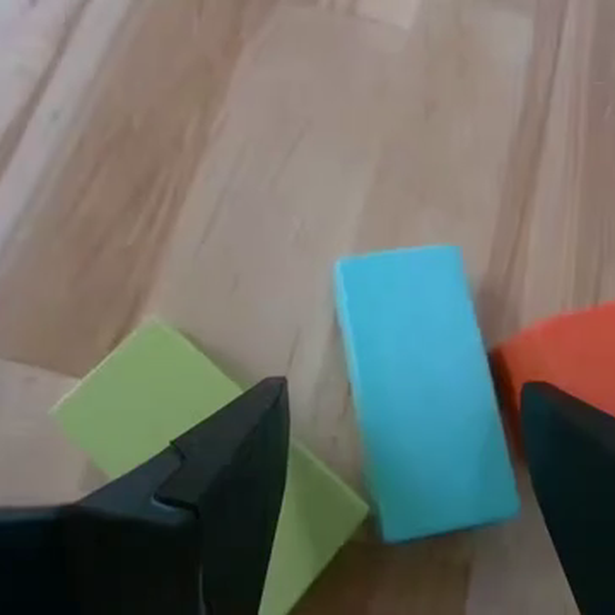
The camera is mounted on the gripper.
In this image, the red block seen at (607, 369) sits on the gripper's right.
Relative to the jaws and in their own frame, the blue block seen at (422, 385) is 0 cm right, 0 cm up and 1 cm forward.
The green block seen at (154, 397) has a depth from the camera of 11 cm.
